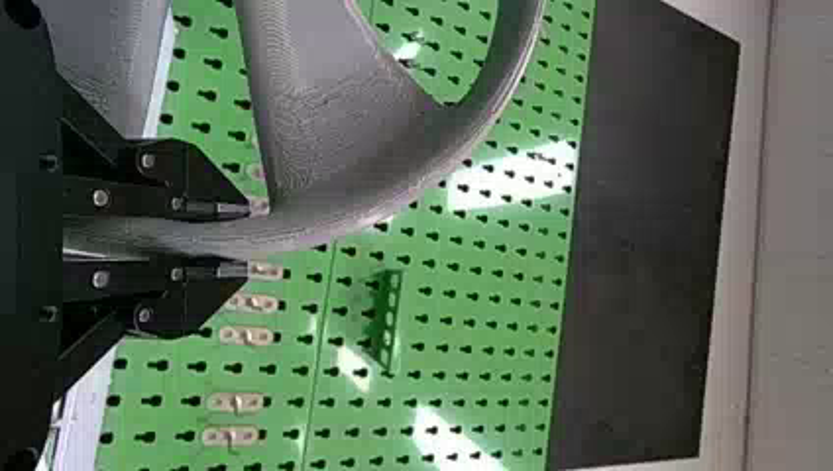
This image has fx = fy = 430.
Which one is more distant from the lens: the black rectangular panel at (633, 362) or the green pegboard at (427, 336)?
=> The black rectangular panel.
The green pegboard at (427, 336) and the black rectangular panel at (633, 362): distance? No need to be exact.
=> Approximately 62 cm.
